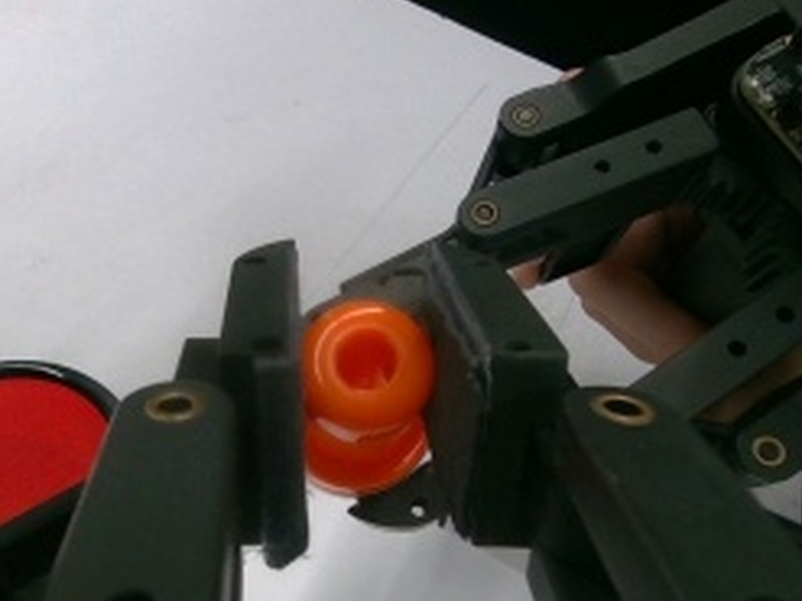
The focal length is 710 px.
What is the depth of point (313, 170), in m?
0.32
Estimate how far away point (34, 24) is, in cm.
34.9
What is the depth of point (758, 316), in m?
0.12
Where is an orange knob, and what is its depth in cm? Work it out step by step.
Position in the image: (365, 345)
Edges: (368, 300), (368, 492)
Apparent size = 492 - 300 = 192 px
True size ≈ 2.8 cm
Distance from the camera = focal length · true size / apparent size = 710 · 2.8 / 192 = 10.4 cm
